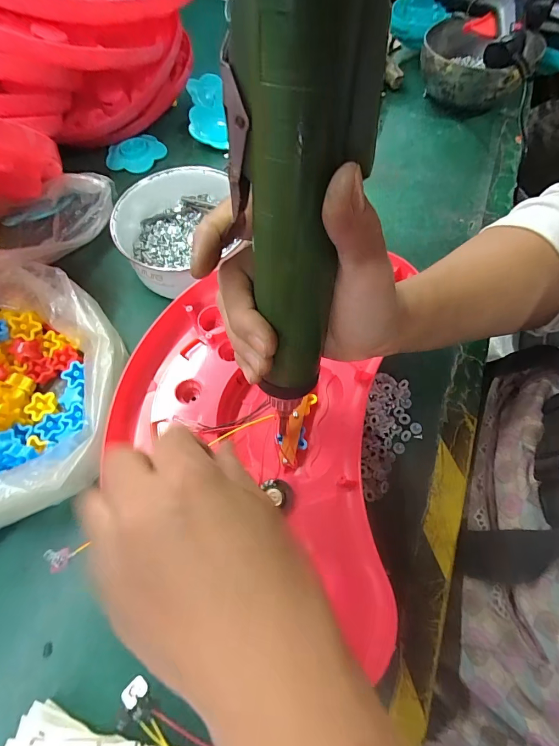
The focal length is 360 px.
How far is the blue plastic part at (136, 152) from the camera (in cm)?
47.8
